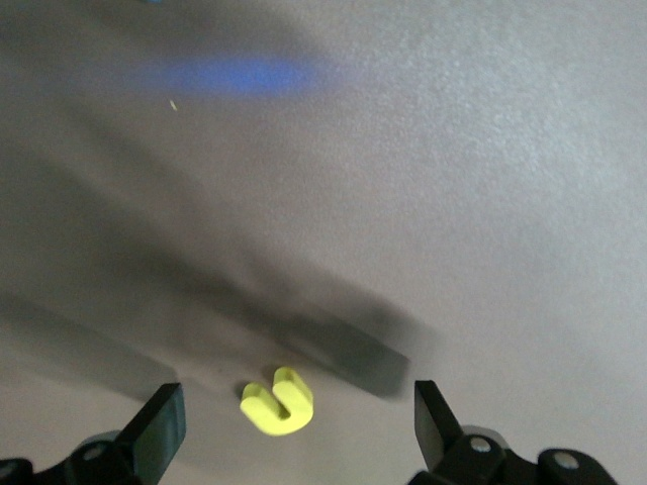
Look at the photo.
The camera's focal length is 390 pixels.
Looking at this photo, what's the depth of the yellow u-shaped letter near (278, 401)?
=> 15.3 centimeters
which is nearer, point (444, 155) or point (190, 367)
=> point (444, 155)
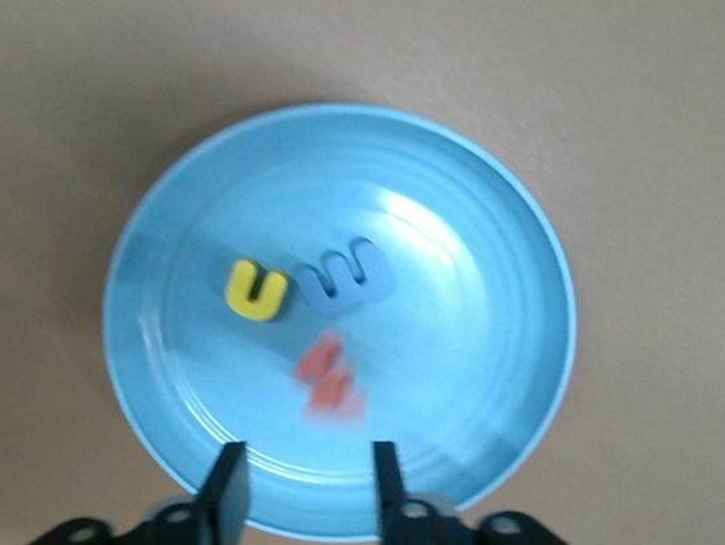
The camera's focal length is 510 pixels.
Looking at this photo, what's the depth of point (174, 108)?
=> 20.7 centimeters
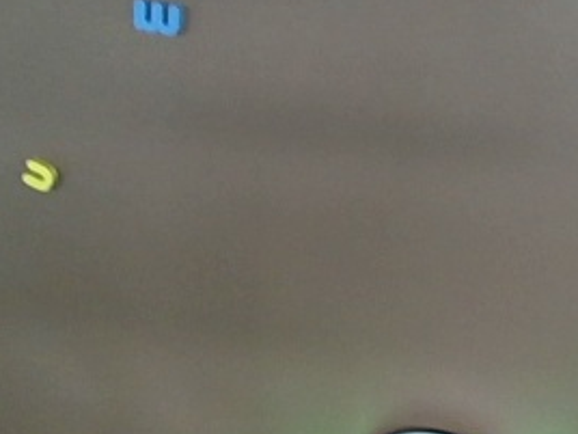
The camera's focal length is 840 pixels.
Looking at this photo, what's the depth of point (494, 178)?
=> 62.9 centimeters
